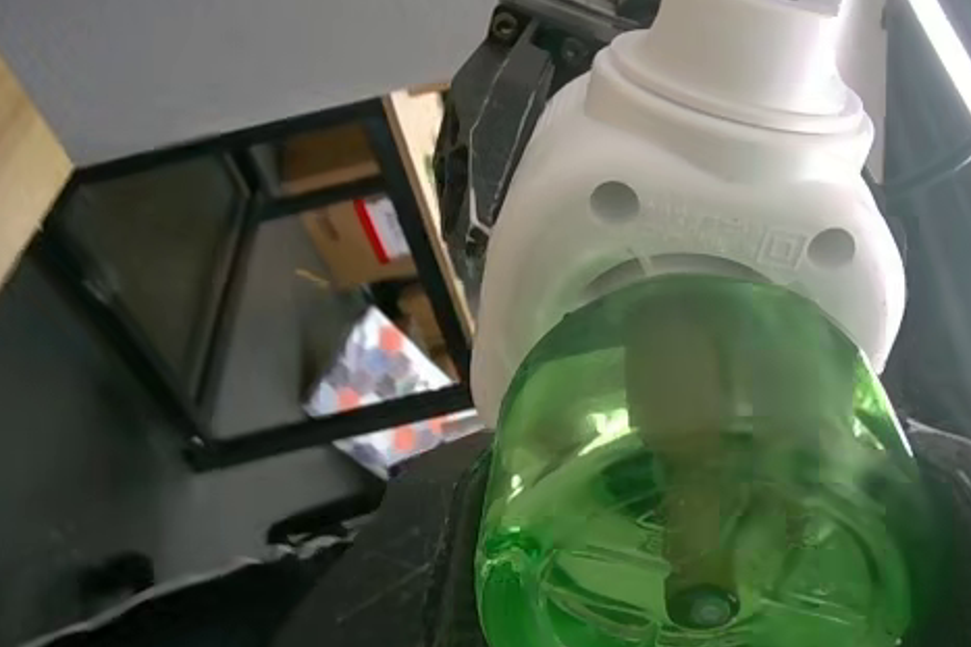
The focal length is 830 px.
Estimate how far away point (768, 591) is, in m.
0.07
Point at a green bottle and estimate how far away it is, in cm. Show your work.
Location: (705, 519)
Opposite edges: (492, 472), (917, 543)
Size in the image = sqrt((917 - 492)**2 + (543 - 472)**2) = 431 px
Actual size ~ 3.8 cm
Distance from the camera = focal length * actual size / size in the image = 830 * 3.8 / 431 = 7.3 cm
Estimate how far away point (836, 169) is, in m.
0.09
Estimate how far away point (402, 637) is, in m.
0.06
